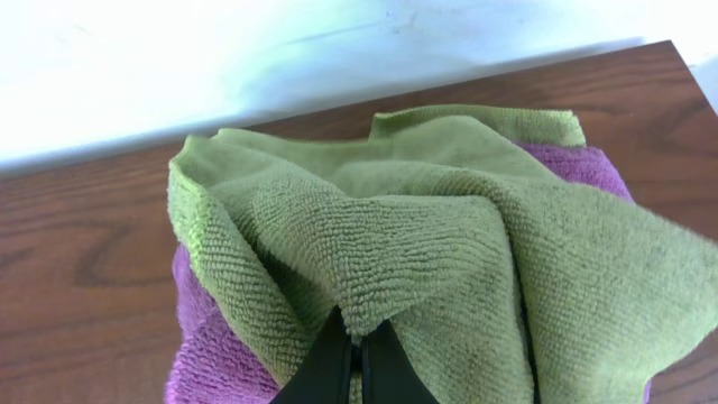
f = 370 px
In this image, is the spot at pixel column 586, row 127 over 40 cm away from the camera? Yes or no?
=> No
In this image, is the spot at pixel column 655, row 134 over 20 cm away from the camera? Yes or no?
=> Yes
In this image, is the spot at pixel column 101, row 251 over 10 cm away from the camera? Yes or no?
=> Yes
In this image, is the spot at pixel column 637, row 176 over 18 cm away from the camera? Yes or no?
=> Yes
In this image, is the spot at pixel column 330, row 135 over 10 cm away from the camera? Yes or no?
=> Yes
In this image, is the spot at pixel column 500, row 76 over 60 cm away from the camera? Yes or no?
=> No
